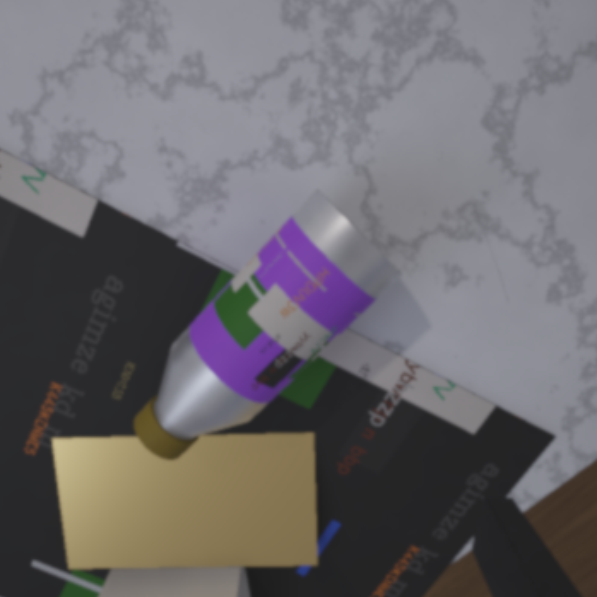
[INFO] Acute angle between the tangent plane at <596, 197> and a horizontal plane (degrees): 0 deg
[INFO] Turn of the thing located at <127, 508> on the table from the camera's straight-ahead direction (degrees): 88 deg
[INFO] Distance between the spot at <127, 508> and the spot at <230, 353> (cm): 14.3cm
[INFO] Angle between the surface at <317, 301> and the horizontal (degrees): 6 deg
